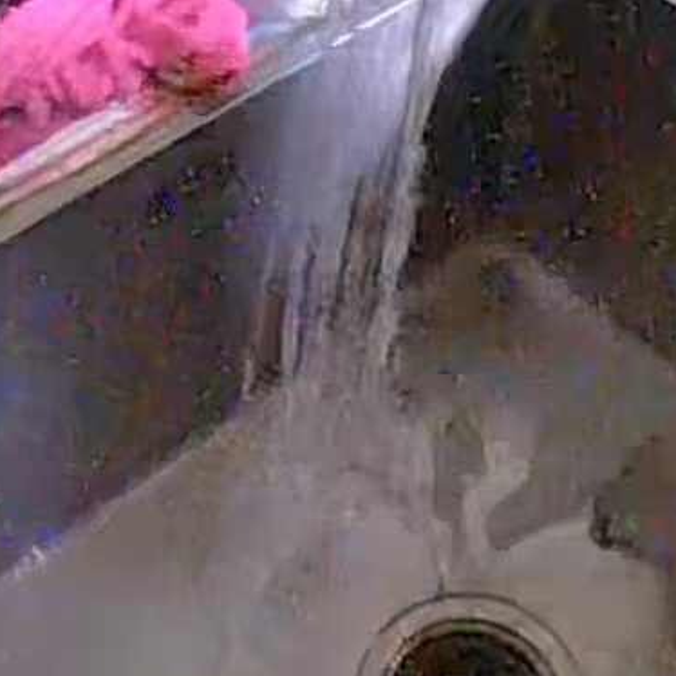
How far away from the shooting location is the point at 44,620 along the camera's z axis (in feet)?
1.984

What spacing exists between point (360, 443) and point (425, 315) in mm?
75

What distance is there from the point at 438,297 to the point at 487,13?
0.484ft

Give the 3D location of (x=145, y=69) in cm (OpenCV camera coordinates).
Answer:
(-7.7, -10.8, 49.8)

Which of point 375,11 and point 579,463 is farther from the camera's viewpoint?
point 579,463

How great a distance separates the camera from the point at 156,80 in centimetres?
50.0

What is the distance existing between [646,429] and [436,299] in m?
0.124

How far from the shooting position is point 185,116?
0.493 metres

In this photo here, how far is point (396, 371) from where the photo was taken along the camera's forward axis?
64.7cm

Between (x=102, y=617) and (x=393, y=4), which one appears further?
(x=102, y=617)

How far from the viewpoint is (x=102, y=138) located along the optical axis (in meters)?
0.482

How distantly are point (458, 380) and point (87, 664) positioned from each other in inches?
9.12

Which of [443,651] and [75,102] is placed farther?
[443,651]

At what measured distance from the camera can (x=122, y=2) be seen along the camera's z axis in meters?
0.493

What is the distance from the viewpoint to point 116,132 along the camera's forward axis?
48.4 centimetres

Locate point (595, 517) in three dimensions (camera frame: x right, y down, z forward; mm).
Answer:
(131, 91, 643)

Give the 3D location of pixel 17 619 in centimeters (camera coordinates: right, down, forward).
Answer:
(-15.5, 13.5, 60.2)

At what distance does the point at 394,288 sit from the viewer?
0.637 m

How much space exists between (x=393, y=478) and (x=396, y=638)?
8.1 cm

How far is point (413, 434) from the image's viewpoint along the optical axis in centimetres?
65.0

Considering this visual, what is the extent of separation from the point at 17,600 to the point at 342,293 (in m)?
0.220
